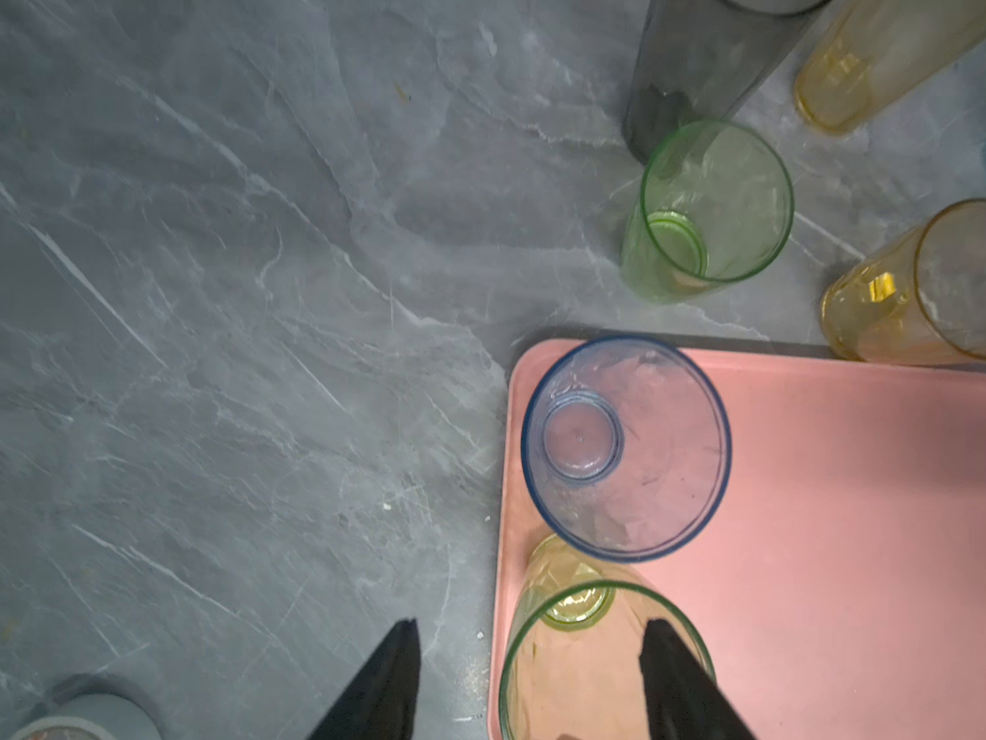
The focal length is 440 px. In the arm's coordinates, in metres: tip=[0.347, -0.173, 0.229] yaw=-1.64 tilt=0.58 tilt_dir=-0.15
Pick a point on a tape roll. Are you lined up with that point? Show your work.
Tape roll: at (107, 717)
Going straight down, the gripper lands at: (515, 510)
Error right in the picture ≈ -0.255 m
Error up in the picture ≈ -0.116 m
Picture right, in the arm's axes = (cos(yaw), sin(yaw)) = (cos(-1.64), sin(-1.64)) = (-0.069, -0.998)
Picture up, in the arm's axes = (-sin(yaw), cos(yaw)) = (0.998, -0.069)
Move = error right · picture right + error up · picture up = -0.255 · (-0.069, -0.998) + (-0.116) · (0.998, -0.069) = (-0.098, 0.262) m
Target = tip + move = (0.347, -0.173) + (-0.098, 0.262) = (0.249, 0.089) m
Length of the move = √((-0.098)² + 0.262²) = 0.280 m
Lined up (within 0.02 m)? 0.280 ≥ 0.02, so no
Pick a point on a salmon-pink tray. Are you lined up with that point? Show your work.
Salmon-pink tray: at (854, 585)
Going straight down, the gripper lands at: (515, 510)
Error right in the picture ≈ 0.241 m
Error up in the picture ≈ -0.052 m
Picture right, in the arm's axes = (cos(yaw), sin(yaw)) = (cos(-1.64), sin(-1.64)) = (-0.069, -0.998)
Picture up, in the arm's axes = (-sin(yaw), cos(yaw)) = (0.998, -0.069)
Move = error right · picture right + error up · picture up = 0.241 · (-0.069, -0.998) + (-0.052) · (0.998, -0.069) = (-0.069, -0.237) m
Target = tip + move = (0.347, -0.173) + (-0.069, -0.237) = (0.278, -0.410) m
Length of the move = √((-0.069)² + (-0.237)²) = 0.247 m
Lined up (within 0.02 m)? 0.247 ≥ 0.02, so no
